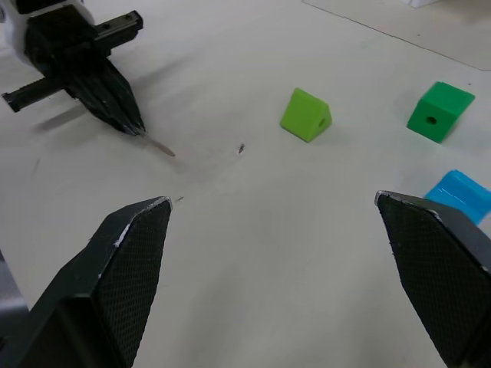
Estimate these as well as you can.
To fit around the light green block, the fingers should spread 3.5 cm.
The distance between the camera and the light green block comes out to 22.4 cm.
